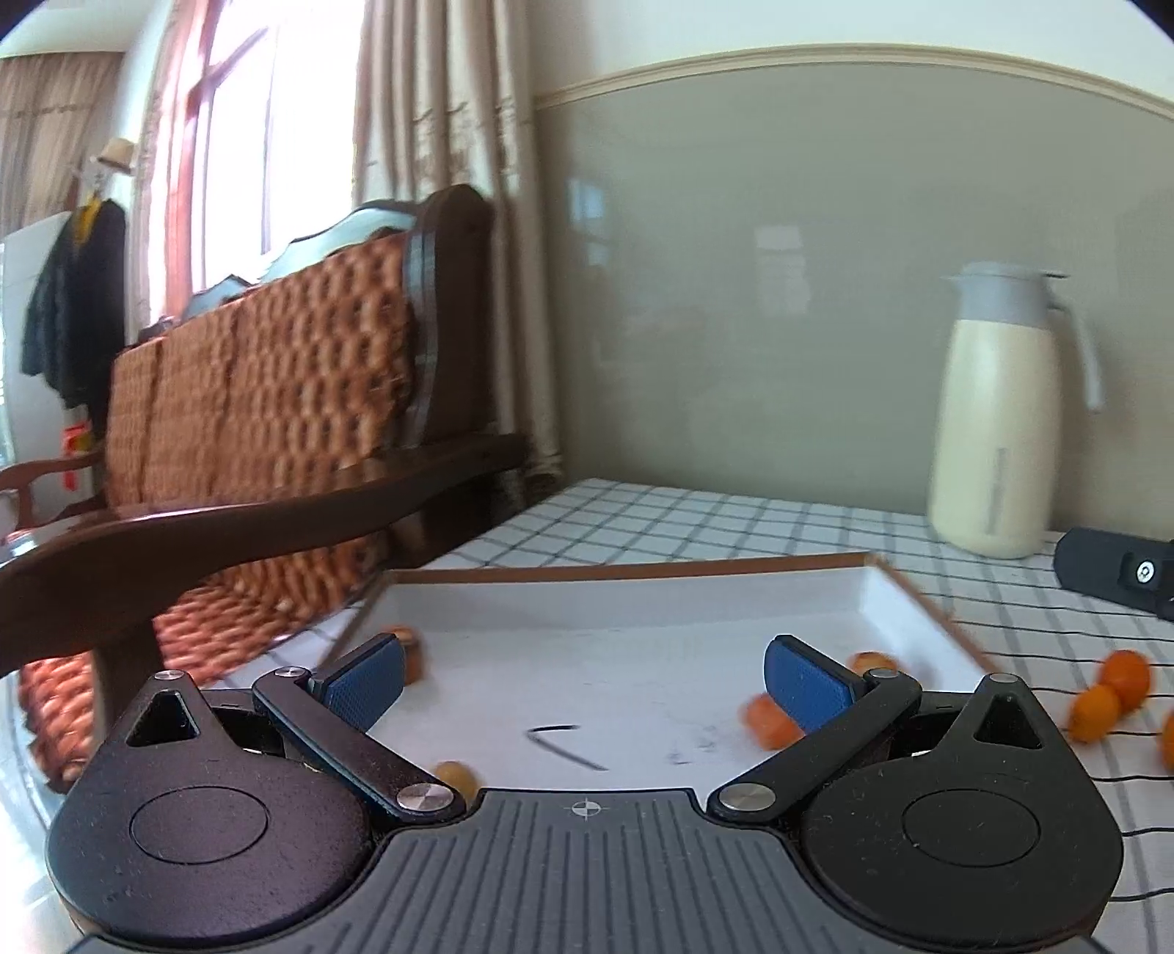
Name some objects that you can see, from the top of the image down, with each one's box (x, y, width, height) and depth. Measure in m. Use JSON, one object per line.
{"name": "beige curtain", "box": [355, 0, 206, 485], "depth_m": 0.611}
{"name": "brown wooden sofa", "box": [0, 186, 525, 604], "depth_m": 0.728}
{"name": "cream thermos jug", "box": [928, 262, 176, 296], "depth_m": 0.383}
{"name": "white rectangular tray", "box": [360, 554, 630, 247], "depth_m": 0.300}
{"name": "orange fruit", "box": [847, 651, 54, 25], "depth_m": 0.257}
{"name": "orange fruit", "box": [742, 693, 62, 58], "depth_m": 0.225}
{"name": "orange fruit", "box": [431, 761, 50, 43], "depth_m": 0.202}

